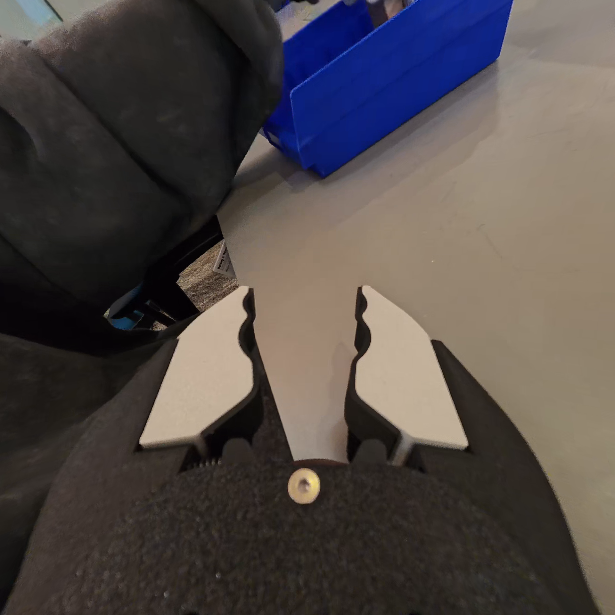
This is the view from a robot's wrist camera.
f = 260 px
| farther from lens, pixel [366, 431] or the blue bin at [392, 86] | the blue bin at [392, 86] |
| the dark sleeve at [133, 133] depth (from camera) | 0.26 metres |
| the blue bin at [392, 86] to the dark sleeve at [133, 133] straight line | 0.28 metres |
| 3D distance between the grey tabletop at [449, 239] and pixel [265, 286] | 0.18 metres |
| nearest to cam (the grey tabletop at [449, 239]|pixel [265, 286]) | the grey tabletop at [449, 239] |
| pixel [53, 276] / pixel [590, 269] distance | 0.45 metres |
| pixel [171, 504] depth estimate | 0.05 metres |
